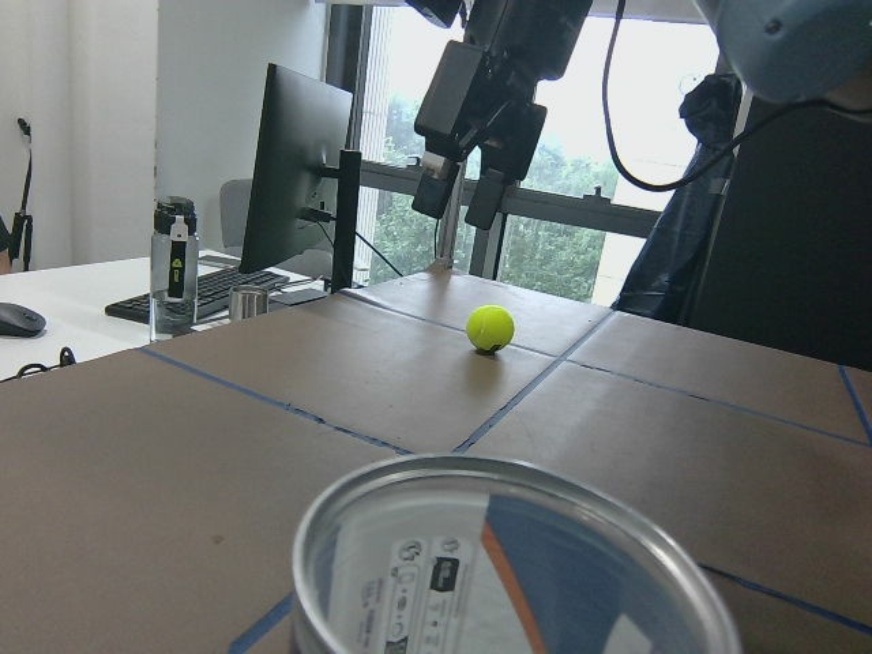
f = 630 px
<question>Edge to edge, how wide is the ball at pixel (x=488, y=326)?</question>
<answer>6.7 centimeters</answer>
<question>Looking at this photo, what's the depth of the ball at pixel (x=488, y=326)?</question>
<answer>87.7 centimeters</answer>
